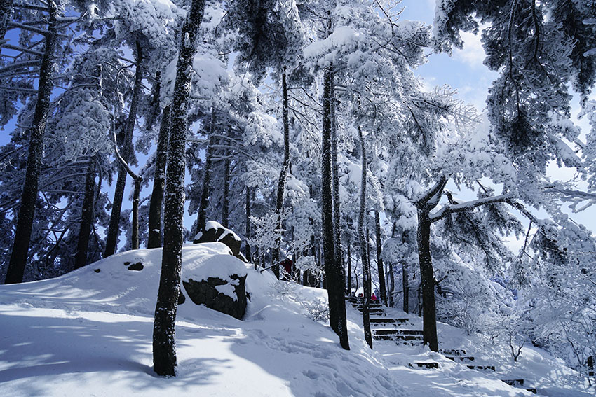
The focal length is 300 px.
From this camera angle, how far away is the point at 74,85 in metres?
12.1

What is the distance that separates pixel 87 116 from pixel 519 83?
1296cm

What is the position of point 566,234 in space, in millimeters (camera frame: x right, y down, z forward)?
(7386, 985, 8180)

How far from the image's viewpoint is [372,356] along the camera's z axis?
7887mm

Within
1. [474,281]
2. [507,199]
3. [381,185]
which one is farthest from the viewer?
[381,185]

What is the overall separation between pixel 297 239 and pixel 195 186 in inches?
494

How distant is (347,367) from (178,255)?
13.4ft

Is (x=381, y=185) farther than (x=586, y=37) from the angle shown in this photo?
Yes

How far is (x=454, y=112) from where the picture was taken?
9.45 meters

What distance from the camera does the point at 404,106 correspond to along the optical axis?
9.54 meters

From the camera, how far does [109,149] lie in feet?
37.6

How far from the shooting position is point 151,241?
400 inches

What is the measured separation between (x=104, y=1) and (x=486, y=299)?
22024 mm

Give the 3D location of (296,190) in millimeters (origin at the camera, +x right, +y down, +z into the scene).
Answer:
(-96, -423, 16297)

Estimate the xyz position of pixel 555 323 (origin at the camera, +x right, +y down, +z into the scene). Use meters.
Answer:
(5.94, 2.90, 6.85)

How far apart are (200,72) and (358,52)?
5.36 meters

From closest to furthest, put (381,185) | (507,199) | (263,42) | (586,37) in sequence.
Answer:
(586,37)
(263,42)
(507,199)
(381,185)

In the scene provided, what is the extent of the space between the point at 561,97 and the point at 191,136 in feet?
51.3

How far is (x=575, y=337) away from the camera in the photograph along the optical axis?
268 inches

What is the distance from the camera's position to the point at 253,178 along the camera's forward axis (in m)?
15.2

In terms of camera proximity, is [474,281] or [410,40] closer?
[410,40]

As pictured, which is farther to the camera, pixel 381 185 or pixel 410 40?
pixel 381 185

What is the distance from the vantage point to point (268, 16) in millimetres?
7254
